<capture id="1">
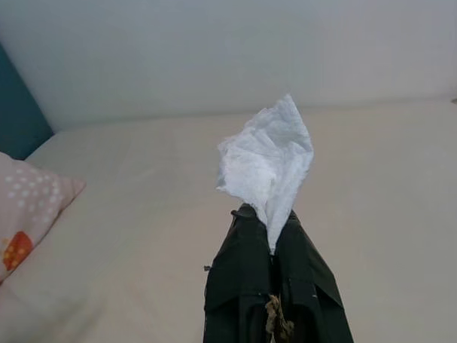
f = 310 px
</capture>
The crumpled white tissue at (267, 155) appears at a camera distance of 10.8 centimetres.
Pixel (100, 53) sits 88.9 centimetres from the camera.
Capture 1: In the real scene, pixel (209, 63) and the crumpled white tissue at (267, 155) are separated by 81.2 centimetres, point to point.
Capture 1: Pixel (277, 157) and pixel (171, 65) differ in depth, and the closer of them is pixel (277, 157).
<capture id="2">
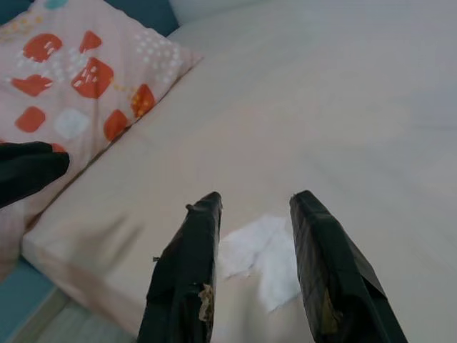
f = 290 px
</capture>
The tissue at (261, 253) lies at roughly 27.1 centimetres from the camera.
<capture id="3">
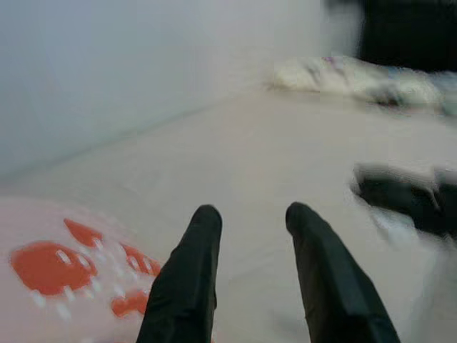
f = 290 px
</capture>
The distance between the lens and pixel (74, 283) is 25.3 centimetres.
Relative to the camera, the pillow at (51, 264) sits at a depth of 26.3 centimetres.
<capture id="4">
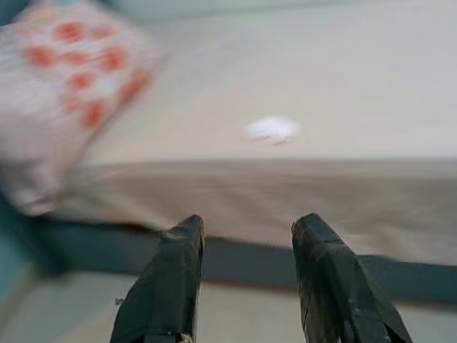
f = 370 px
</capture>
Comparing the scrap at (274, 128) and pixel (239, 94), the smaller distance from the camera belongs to the scrap at (274, 128).
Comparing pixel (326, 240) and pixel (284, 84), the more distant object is pixel (284, 84).
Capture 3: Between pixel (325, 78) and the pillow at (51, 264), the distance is 130.2 centimetres.
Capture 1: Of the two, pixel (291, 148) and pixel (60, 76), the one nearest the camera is pixel (291, 148).
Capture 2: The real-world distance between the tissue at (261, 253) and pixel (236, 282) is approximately 3.4 centimetres.
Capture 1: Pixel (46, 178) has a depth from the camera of 70.4 centimetres.
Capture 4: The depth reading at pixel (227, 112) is 85.6 centimetres.
